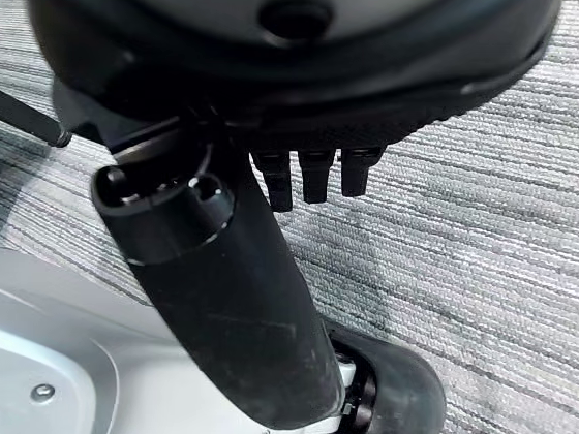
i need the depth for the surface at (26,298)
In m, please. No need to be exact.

0.09

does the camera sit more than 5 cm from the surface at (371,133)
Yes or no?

yes

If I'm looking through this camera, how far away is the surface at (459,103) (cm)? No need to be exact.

6

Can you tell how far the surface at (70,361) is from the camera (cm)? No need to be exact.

9

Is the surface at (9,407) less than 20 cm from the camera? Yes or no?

yes

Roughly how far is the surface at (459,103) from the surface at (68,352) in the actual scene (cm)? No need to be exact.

12

